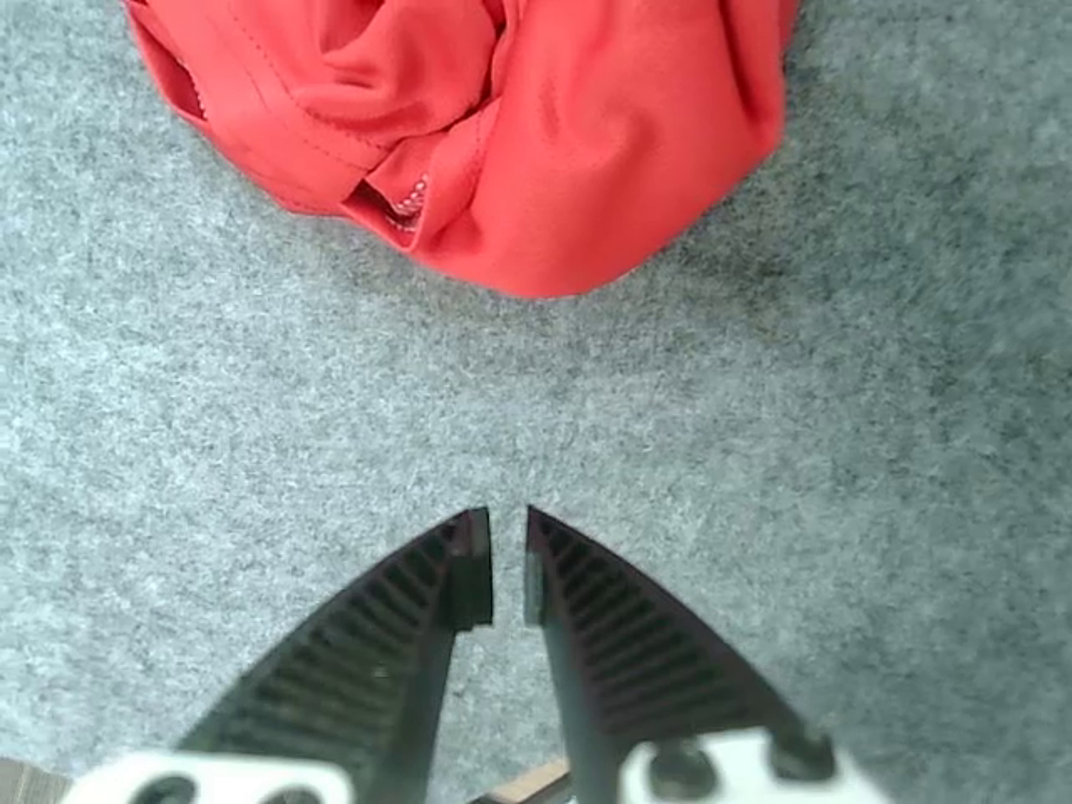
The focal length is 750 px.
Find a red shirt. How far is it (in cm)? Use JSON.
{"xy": [505, 136], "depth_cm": 15.6}
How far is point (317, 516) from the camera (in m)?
0.228
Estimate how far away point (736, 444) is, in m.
0.216
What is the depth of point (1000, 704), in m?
0.237
